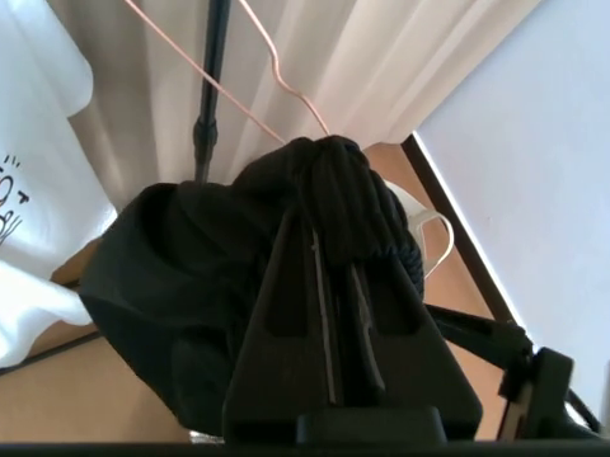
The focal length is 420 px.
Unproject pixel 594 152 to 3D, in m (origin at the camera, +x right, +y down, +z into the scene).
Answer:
(0.740, -0.194, 1.070)

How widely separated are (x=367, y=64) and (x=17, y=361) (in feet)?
3.264

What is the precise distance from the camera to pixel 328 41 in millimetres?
831

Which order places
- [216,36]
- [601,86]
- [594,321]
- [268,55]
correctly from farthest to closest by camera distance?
1. [594,321]
2. [601,86]
3. [268,55]
4. [216,36]

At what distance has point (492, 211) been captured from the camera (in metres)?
1.422

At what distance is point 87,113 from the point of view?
80.5cm

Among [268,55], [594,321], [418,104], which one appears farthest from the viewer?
[418,104]

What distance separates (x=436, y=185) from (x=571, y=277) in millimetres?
559

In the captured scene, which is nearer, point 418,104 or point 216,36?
point 216,36

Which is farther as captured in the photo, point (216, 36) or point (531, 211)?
point (531, 211)

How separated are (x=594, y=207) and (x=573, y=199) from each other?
5.7 cm

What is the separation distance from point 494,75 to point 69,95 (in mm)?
1154

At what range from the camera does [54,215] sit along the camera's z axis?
719 millimetres

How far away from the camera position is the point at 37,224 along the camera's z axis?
2.258 feet

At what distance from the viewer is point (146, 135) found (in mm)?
860

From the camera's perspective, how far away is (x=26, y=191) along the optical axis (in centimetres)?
60.0

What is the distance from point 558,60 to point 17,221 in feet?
4.142

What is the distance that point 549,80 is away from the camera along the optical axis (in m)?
1.112

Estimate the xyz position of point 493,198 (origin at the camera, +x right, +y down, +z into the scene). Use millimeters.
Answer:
(632, -100, 1401)

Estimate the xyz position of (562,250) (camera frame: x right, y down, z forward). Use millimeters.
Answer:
(763, 66, 1239)

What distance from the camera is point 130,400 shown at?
44.33 inches

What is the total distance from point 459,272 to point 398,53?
88.2 centimetres
